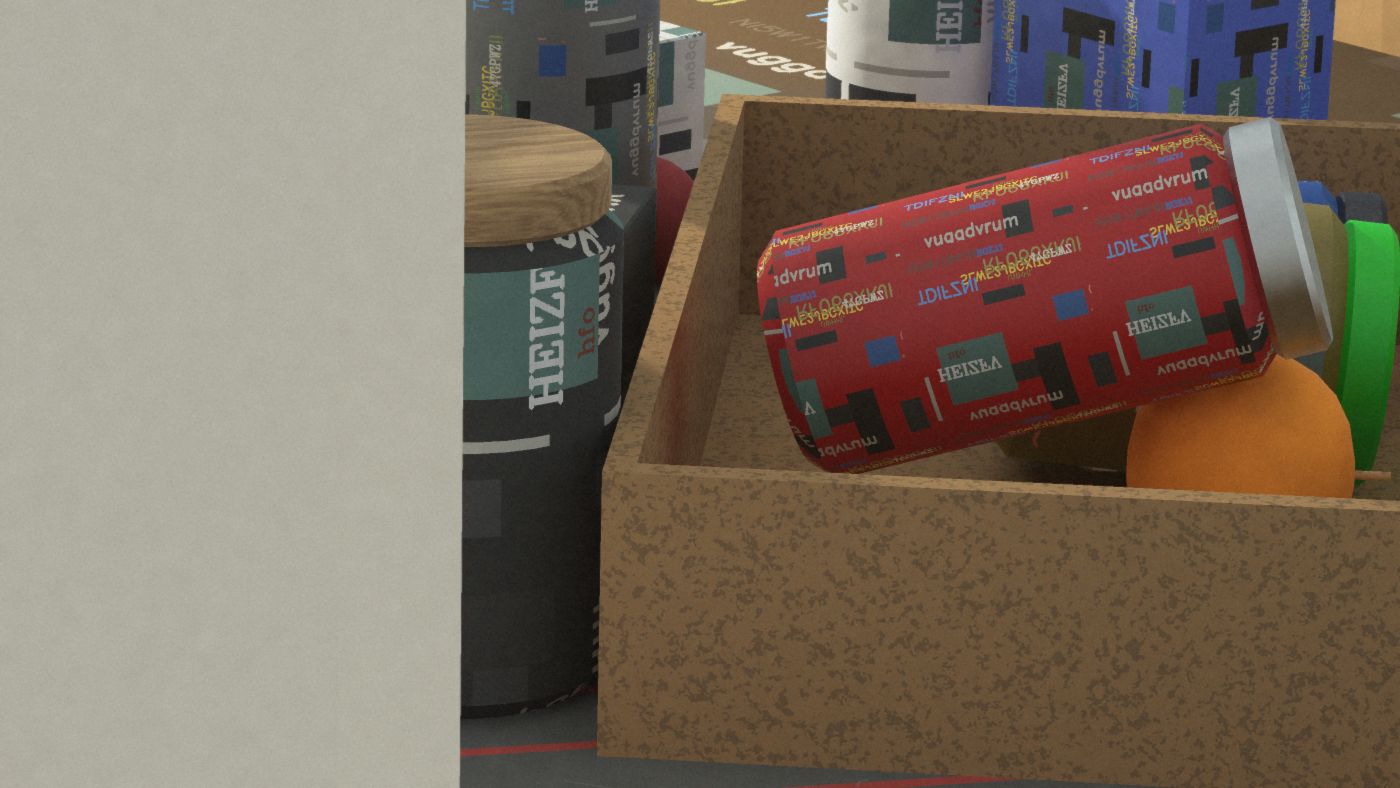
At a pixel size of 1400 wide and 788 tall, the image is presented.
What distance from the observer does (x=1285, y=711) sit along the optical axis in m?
1.100

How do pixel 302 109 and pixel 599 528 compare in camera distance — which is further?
pixel 599 528

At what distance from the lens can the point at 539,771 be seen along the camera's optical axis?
1.108m

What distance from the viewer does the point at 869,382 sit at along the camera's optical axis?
1.178m

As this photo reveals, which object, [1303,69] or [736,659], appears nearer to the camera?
[736,659]

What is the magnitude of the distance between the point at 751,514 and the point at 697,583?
0.074 ft

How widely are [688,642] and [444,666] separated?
51.5 centimetres

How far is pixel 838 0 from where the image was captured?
1547mm

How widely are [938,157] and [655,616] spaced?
1.237 ft

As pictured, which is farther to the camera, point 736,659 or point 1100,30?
point 1100,30

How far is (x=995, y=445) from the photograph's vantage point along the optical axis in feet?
4.422

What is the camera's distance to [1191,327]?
116.5cm

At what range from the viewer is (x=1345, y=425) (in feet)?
3.990

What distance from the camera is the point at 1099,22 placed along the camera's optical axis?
1.485 meters

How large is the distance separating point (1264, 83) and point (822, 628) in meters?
0.441

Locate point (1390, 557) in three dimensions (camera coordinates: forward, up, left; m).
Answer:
(1.086, -0.040, -0.167)

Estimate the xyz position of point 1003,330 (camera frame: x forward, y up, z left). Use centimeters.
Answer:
(117.0, 1.7, -7.9)
